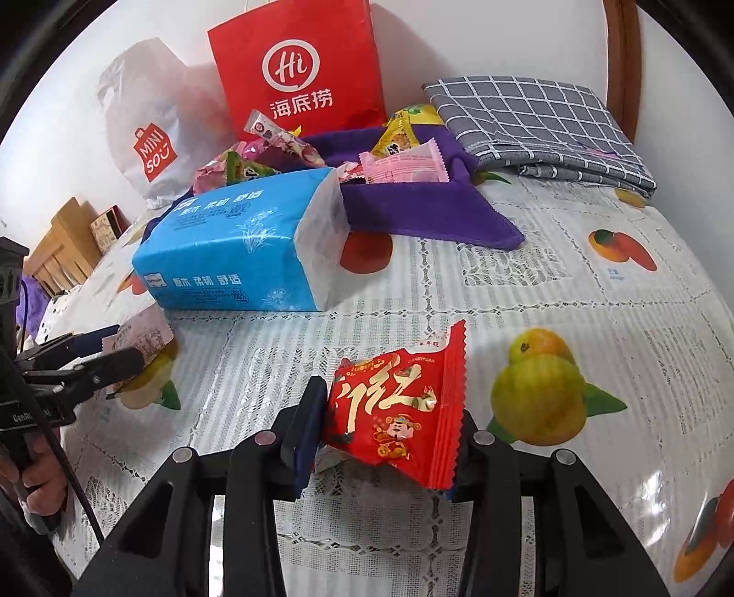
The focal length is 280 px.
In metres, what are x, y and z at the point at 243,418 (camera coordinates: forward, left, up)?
(0.126, 0.066, -0.054)

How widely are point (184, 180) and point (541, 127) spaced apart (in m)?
0.567

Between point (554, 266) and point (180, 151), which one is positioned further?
point (180, 151)

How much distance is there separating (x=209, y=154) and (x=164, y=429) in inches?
16.78

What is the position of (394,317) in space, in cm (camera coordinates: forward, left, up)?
(15.8, -1.2, -0.3)

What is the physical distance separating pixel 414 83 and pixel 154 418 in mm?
549

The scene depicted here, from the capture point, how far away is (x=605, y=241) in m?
0.177

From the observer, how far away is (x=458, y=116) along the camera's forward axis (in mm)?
278

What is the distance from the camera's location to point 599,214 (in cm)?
20.5

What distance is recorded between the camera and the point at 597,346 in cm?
12.3

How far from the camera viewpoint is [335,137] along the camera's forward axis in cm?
33.9

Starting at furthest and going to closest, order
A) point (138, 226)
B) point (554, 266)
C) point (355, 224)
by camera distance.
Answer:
point (138, 226) > point (355, 224) > point (554, 266)

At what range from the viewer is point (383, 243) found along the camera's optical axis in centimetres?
20.2

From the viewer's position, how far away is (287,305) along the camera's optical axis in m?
0.164

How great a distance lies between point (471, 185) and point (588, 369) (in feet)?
0.471

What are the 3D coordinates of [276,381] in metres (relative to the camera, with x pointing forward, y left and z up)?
(0.140, 0.051, -0.036)

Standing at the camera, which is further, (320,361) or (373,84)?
(373,84)

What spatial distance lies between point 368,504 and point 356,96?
1.401 feet

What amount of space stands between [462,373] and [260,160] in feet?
1.016

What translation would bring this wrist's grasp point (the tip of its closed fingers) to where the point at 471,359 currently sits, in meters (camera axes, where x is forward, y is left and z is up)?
(0.004, -0.048, 0.013)

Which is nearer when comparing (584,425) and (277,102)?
(584,425)

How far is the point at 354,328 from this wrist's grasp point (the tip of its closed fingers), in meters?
0.041

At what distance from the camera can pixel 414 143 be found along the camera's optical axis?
0.799 ft

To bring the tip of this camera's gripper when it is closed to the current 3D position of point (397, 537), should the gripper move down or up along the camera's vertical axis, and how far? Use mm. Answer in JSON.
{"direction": "down", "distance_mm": 50}

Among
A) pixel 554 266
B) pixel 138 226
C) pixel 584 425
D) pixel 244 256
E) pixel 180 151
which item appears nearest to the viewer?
pixel 584 425

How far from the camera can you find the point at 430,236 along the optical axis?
0.199 metres

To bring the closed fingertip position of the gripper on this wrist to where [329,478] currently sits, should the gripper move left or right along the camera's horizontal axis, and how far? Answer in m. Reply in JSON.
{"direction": "left", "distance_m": 0.019}
